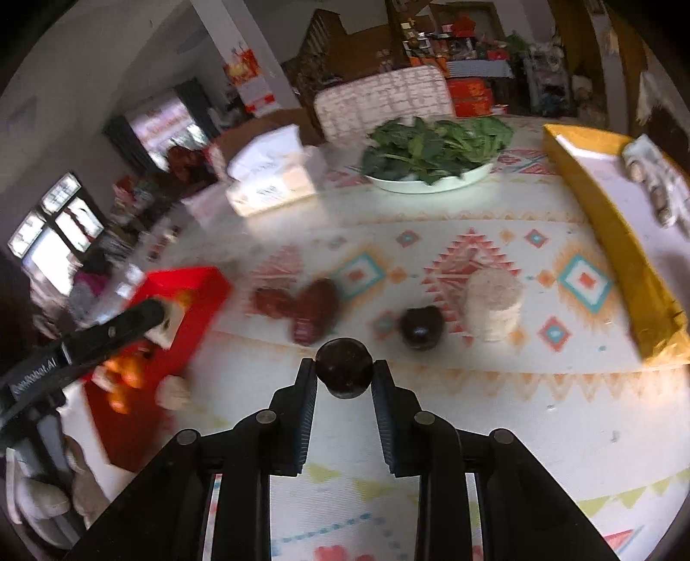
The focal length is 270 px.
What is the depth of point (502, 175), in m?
0.233
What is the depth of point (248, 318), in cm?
23.1
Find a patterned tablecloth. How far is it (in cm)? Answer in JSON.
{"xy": [475, 388], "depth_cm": 12.3}
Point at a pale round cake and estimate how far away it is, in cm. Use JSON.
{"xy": [493, 304], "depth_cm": 11.7}
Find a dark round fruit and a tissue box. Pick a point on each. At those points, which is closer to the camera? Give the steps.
Dark round fruit: at (343, 367), depth ≈ 11.0 cm
Tissue box: at (269, 177), depth ≈ 33.4 cm
Compare the depths: 11.0 < 33.4
Closer: dark round fruit
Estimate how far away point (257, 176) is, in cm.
34.2
